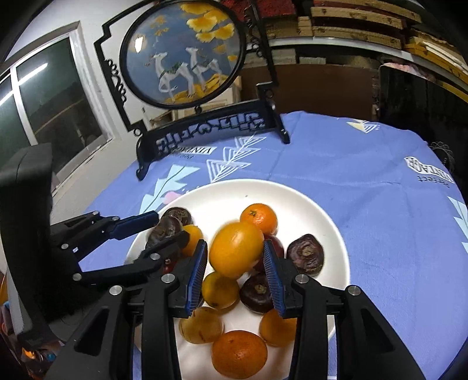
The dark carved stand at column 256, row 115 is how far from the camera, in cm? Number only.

41.4

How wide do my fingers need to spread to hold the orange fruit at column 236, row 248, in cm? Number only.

3.1

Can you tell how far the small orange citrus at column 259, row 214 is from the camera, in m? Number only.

0.191

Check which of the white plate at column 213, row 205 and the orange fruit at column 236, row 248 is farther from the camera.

white plate

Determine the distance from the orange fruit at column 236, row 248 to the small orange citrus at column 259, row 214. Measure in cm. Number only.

9.3

